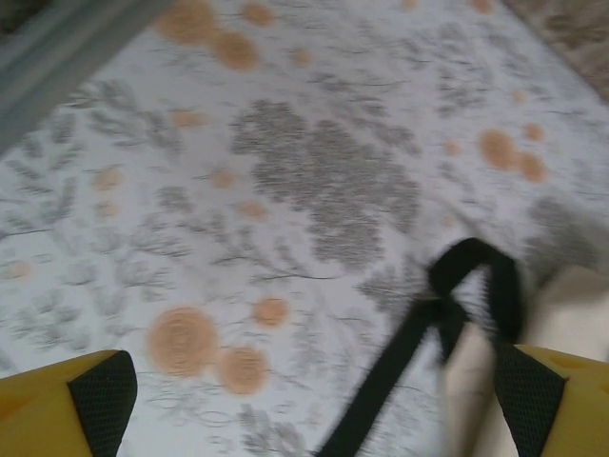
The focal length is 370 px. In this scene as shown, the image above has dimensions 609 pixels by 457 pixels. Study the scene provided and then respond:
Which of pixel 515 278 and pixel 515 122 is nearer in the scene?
pixel 515 278

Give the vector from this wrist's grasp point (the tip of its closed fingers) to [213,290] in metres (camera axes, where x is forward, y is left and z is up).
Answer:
(0.138, 0.061, -0.004)

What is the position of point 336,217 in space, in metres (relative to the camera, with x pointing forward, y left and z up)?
(0.269, -0.021, 0.008)

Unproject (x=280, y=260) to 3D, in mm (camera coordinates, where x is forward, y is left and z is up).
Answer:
(249, 18, -21)

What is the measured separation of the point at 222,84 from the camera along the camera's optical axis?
0.261 metres

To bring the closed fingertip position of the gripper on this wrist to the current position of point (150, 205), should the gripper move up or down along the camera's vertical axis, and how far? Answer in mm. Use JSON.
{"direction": "up", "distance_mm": 49}

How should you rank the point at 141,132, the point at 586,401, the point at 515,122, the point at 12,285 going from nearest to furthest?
the point at 586,401, the point at 12,285, the point at 141,132, the point at 515,122

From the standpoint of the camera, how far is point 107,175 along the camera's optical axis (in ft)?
0.736

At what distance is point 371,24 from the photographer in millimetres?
316

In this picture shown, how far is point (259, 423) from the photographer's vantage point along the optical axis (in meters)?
0.224

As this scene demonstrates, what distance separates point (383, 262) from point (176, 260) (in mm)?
145

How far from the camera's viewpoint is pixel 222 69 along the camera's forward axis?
10.36 inches

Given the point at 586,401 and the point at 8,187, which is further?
the point at 8,187

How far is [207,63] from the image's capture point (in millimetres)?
261

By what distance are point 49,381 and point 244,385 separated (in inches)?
6.55

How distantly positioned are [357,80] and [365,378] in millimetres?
227

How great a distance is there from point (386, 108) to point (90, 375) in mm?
284

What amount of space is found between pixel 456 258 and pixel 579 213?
0.665ft

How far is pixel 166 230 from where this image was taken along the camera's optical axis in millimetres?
229

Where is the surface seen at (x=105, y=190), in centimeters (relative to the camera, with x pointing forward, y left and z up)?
(22.2, 12.2, 2.3)

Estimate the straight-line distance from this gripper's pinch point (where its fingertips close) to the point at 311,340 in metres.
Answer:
0.156

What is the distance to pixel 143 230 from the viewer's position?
0.225 m

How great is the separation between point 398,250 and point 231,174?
0.441 ft

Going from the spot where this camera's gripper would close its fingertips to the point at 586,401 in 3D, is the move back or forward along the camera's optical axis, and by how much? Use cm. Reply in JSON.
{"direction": "back", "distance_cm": 2.9}

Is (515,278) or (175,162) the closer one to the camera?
(175,162)

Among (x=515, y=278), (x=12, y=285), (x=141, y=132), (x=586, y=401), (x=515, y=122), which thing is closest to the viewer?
(x=586, y=401)

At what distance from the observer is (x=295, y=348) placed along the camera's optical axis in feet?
0.789
